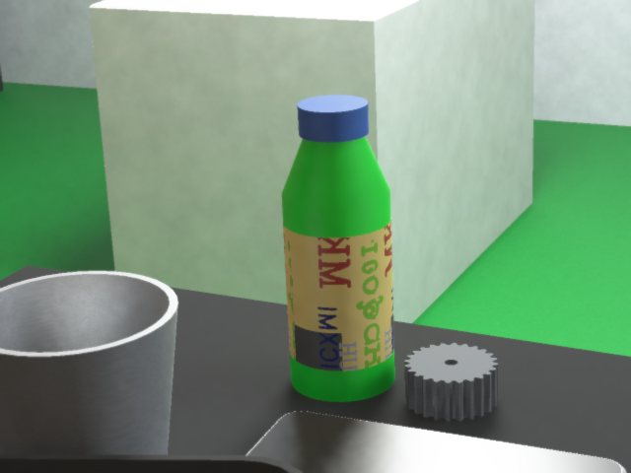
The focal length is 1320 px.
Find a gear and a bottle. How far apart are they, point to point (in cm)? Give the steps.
Gear: pixel (451, 381), depth ~ 55.5 cm
Bottle: pixel (338, 255), depth ~ 55.7 cm
Gap across the image ~ 7.1 cm
Depth gap = 55.7 - 55.5 = 0.2 cm
Straight-line distance = sqrt(gap across the image**2 + depth gap**2) = sqrt(7.1**2 + 0.2**2) = 7.1 cm
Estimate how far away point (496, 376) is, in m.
0.57
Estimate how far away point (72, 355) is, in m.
0.44
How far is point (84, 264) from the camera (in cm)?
253.2
